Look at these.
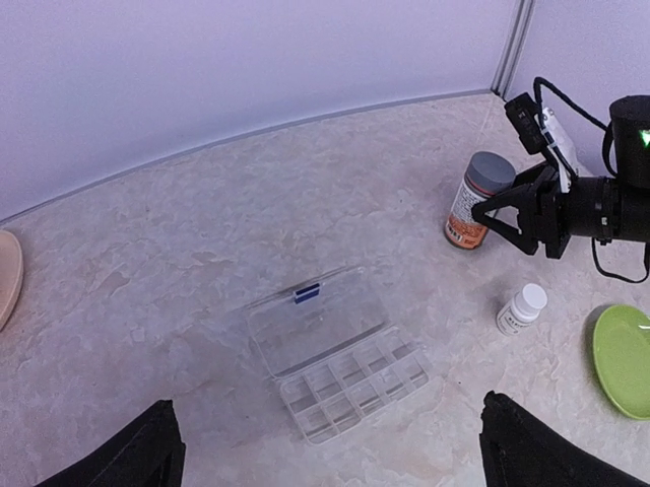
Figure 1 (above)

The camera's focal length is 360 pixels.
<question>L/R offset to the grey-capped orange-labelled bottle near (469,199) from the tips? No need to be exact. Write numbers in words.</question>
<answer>Right six inches.</answer>
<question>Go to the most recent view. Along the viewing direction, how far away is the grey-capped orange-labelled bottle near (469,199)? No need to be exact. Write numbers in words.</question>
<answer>Fourteen inches.</answer>
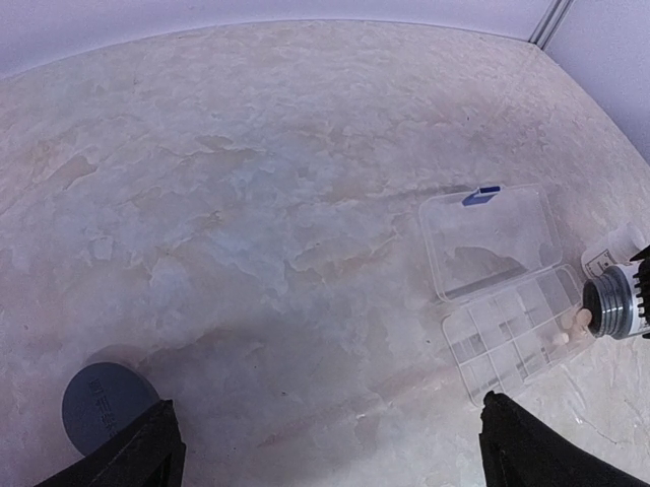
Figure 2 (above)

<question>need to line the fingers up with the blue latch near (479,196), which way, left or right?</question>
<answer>Right.</answer>
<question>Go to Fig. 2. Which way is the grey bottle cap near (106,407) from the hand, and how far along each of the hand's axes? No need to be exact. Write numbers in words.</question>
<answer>Left four inches, down two inches, forward one inch.</answer>
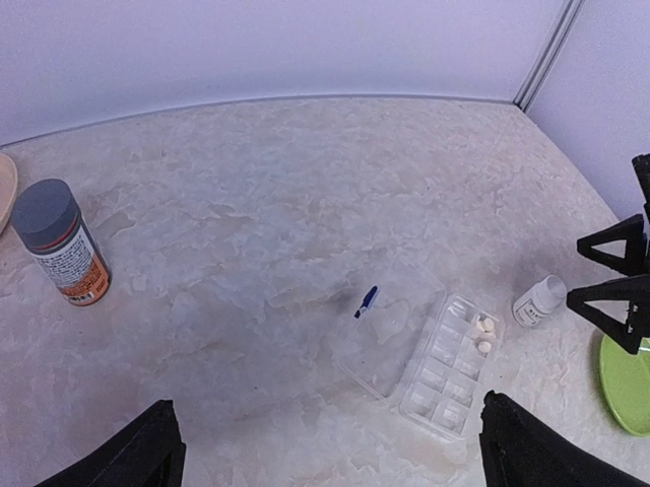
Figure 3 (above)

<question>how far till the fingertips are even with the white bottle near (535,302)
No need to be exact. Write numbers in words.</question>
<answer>Eight inches.</answer>
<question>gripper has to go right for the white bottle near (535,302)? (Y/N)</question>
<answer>Y.</answer>
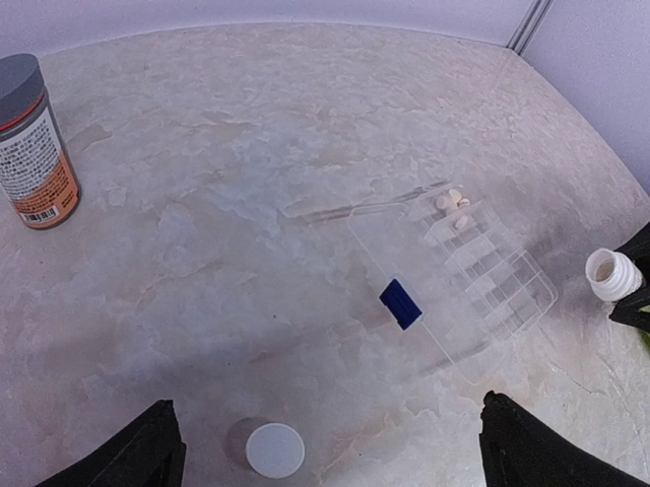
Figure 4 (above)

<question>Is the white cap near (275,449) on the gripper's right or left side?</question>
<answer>Left.</answer>
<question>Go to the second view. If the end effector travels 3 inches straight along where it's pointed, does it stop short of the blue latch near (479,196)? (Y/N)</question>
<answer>Y.</answer>
